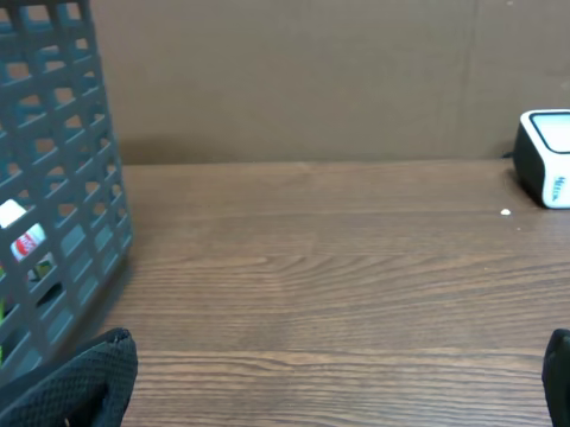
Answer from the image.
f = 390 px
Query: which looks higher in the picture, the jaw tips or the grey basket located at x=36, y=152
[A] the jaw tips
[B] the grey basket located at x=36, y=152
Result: B
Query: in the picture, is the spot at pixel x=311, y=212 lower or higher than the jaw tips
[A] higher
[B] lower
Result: A
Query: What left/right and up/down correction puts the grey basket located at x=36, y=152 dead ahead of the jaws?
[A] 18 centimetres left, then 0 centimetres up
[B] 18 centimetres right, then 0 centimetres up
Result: A
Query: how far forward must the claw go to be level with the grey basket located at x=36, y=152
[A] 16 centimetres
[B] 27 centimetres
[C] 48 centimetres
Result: A
